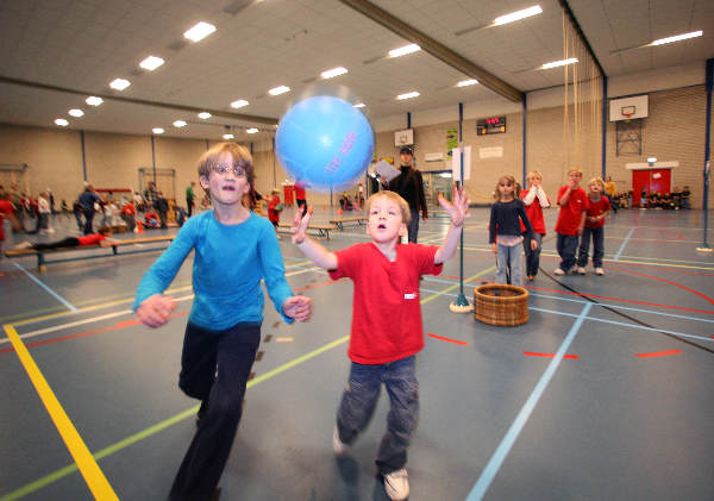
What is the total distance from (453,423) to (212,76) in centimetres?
1954

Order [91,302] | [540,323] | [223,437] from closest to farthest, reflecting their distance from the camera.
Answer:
[223,437] → [540,323] → [91,302]

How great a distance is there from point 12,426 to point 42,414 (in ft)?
0.54

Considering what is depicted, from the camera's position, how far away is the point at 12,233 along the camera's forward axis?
17.0 m

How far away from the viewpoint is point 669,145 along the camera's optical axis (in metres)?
18.5

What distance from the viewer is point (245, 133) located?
33062 millimetres

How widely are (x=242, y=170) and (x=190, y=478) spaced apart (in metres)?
1.46

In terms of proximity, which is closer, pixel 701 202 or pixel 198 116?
pixel 701 202

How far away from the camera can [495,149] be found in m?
23.9

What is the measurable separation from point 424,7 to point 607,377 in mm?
12391

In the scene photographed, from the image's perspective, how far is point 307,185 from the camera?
2.04 meters

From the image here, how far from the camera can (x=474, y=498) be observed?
74.7 inches

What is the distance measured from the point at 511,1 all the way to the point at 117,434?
1398cm

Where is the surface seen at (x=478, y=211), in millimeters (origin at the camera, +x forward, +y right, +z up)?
(22562, 7179, 2311)

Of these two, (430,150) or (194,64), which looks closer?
(194,64)

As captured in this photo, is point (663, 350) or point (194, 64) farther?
point (194, 64)

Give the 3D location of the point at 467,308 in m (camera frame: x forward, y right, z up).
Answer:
(4.81, 1.38, -0.73)

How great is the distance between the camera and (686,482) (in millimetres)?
1939

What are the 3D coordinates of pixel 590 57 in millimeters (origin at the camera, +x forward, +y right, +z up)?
(17047, 10398, 8572)

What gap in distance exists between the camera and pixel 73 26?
39.9 ft

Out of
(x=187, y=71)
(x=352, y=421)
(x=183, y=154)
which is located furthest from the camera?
(x=183, y=154)

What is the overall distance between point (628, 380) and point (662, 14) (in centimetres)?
1542

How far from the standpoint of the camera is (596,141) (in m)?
20.1
